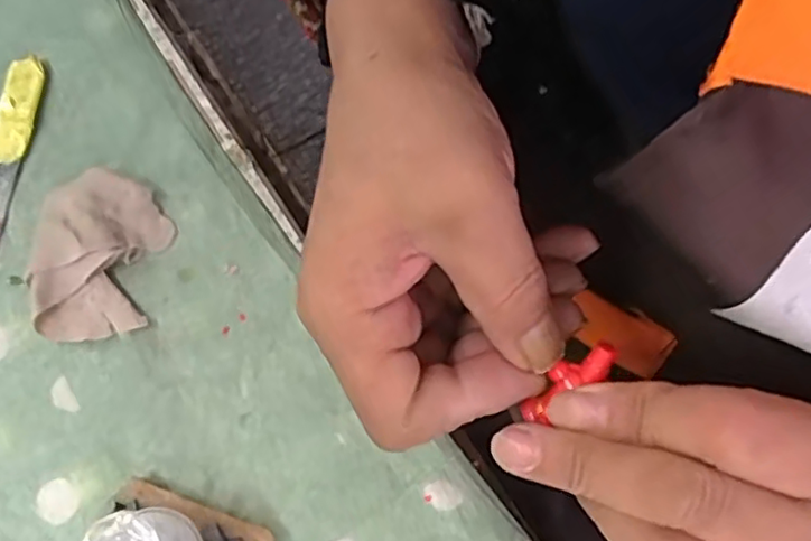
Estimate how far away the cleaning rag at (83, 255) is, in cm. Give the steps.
Endpoints: (98, 167), (98, 340)
Real span ≈ 7.6 cm
Span in the image = 340 - 167 = 173 px
Focal length ≈ 710 px
Distance = focal length * real span / span in the image = 710 * 7.6 / 173 = 31.2 cm
